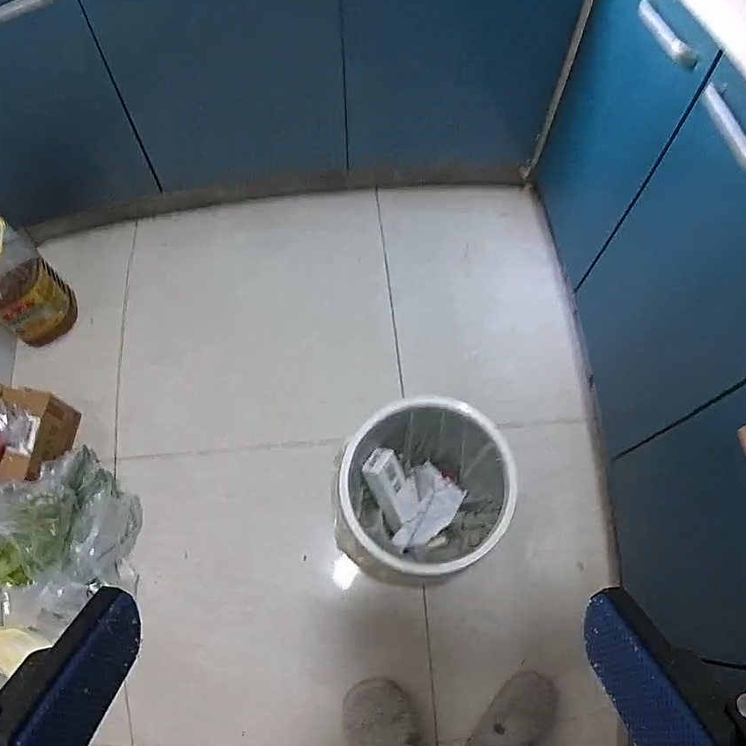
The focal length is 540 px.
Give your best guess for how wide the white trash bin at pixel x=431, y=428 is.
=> 25.7 cm
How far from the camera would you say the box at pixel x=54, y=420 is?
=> 94.7 cm
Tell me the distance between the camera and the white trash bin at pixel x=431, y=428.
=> 83.1 cm
